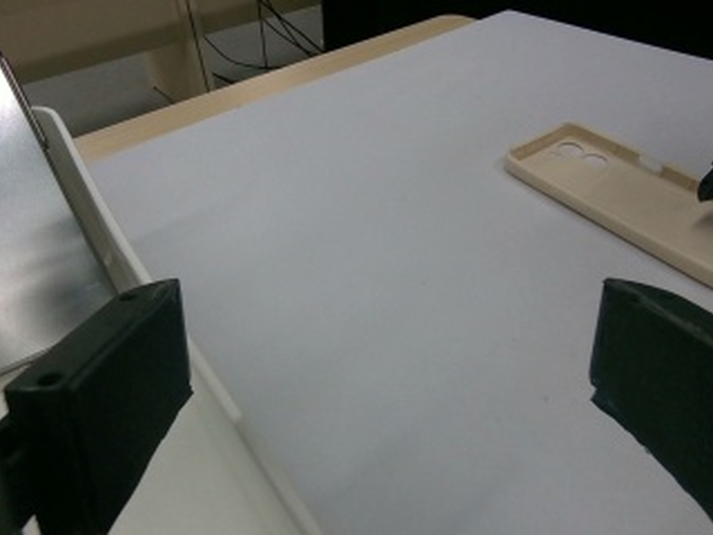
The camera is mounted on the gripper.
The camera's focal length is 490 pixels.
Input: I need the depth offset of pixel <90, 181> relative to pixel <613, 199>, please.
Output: -13.8 centimeters
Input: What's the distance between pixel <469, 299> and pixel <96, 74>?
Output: 251.3 centimeters
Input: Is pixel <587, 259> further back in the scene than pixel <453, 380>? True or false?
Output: True
